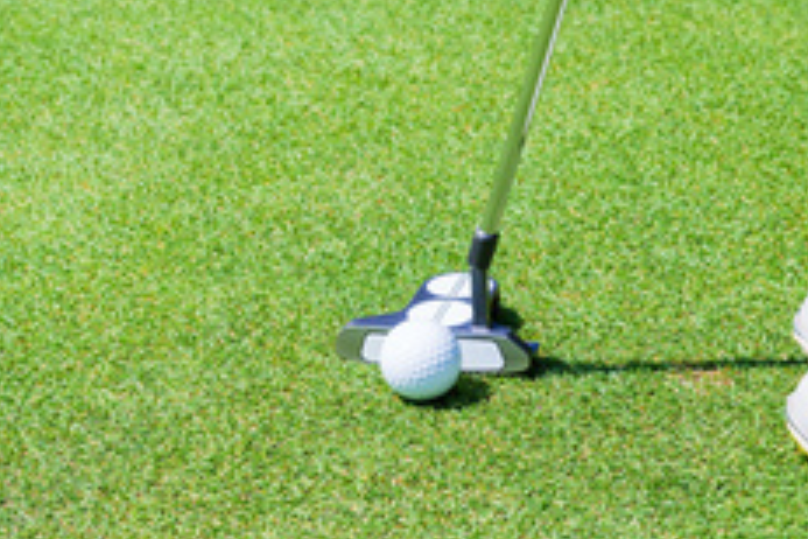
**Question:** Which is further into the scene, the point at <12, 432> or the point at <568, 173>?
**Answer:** point at <568, 173>

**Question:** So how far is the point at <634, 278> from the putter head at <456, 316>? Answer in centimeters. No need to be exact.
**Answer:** 14

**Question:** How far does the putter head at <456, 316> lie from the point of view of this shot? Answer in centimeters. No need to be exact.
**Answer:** 127

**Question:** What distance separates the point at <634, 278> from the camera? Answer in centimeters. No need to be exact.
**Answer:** 136

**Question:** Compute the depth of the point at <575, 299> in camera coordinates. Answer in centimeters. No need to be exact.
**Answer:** 134

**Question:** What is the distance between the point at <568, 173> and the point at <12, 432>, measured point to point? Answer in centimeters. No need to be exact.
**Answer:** 42

